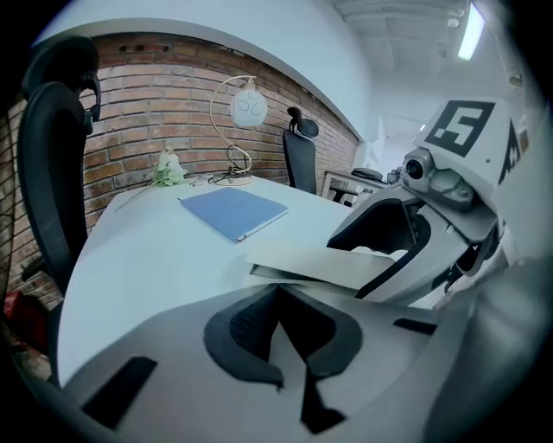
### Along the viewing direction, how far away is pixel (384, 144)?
276 centimetres

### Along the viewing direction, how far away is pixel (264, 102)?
35 centimetres

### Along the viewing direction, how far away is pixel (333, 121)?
128 centimetres

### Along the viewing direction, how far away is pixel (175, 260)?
13 centimetres

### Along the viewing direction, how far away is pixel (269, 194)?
39 centimetres

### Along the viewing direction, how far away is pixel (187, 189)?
36 centimetres

